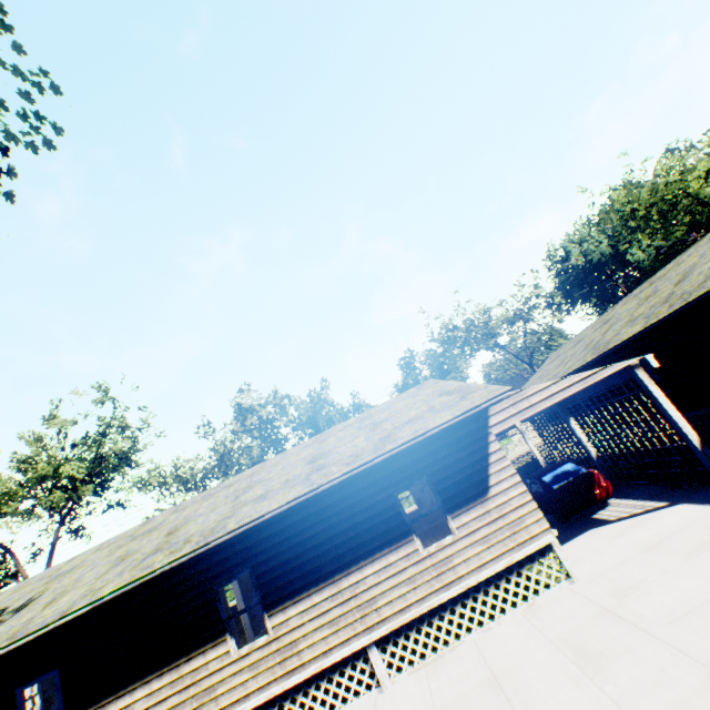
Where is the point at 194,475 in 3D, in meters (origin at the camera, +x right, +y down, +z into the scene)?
(-21.56, 16.19, 47.75)

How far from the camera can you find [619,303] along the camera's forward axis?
2008cm

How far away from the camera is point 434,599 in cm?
833

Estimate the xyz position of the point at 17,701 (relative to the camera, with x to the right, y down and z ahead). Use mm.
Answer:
(-7910, 8118, 8312)

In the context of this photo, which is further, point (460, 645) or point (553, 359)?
point (553, 359)

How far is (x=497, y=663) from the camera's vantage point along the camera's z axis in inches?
271

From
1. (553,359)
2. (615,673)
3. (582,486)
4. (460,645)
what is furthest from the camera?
(553,359)

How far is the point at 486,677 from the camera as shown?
6.67 metres

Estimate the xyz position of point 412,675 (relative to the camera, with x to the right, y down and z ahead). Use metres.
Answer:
(1.28, 7.19, 7.98)

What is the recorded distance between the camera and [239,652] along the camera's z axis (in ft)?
27.3

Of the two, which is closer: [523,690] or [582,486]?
[523,690]

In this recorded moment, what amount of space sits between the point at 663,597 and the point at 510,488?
128 inches

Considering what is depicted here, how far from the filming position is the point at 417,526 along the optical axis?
17.9 metres

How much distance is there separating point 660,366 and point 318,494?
14061 millimetres

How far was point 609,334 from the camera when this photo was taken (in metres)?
16.0

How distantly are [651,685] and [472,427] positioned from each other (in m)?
5.50

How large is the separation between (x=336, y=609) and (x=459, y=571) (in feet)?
10.1

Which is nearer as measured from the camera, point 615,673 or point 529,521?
point 615,673

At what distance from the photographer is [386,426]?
10727 mm

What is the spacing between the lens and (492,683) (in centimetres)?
642

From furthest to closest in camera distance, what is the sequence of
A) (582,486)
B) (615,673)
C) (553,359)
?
(553,359), (582,486), (615,673)

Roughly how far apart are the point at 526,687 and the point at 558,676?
57 cm

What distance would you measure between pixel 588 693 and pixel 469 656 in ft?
9.66
